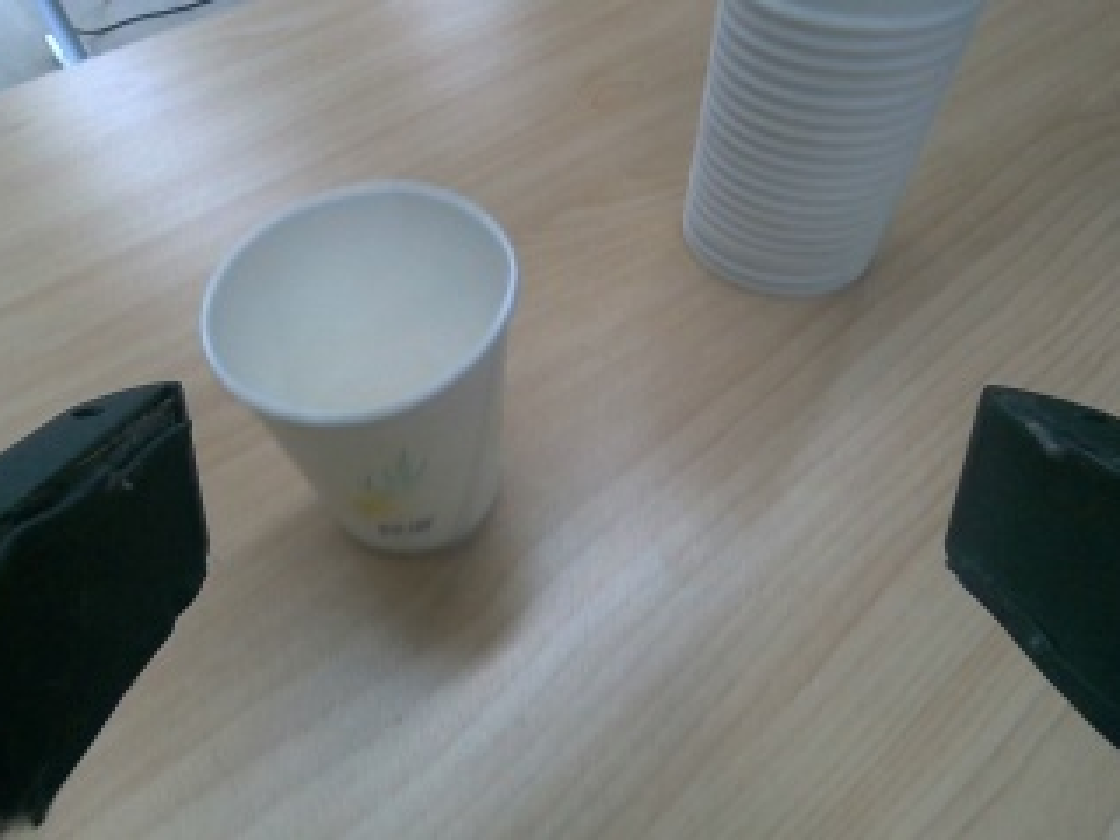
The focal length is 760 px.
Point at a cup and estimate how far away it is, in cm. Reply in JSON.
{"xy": [362, 295], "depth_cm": 20.1}
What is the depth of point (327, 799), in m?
0.18
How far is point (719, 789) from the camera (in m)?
0.18
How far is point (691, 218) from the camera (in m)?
0.28
